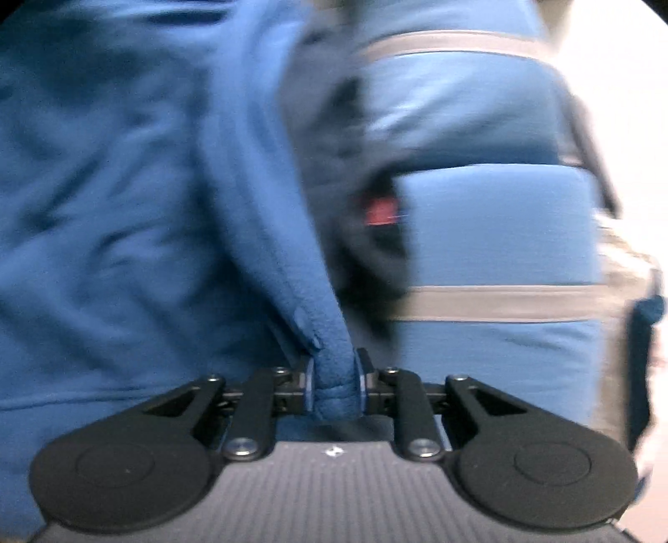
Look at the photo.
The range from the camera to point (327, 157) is 32 centimetres.
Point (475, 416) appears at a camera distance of 7 centimetres.
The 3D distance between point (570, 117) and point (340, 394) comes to 57 centimetres.
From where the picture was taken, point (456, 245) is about 37 centimetres away.
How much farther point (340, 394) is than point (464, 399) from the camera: 5 centimetres.
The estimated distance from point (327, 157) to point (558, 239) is 30 centimetres.
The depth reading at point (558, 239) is 31 centimetres.
